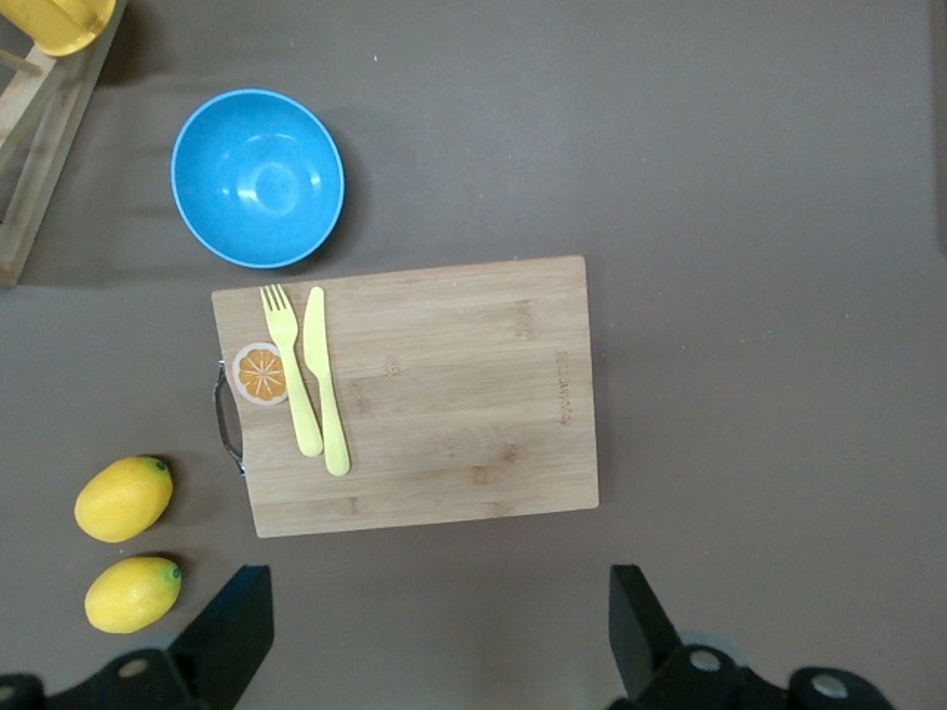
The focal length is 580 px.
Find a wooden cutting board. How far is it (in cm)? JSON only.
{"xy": [446, 391], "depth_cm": 52.1}
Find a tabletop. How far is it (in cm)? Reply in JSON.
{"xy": [770, 178], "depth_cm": 50.1}
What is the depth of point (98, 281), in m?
0.51
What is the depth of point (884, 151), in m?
0.50
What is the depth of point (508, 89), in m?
0.48
